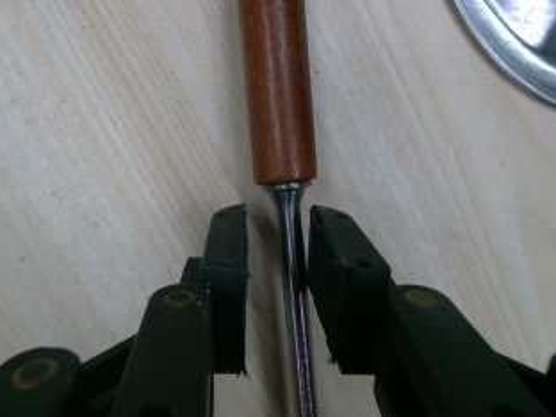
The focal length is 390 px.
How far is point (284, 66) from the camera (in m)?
0.083
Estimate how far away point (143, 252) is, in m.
0.118
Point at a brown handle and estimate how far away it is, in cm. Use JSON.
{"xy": [273, 18], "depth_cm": 8.2}
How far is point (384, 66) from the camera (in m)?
0.118
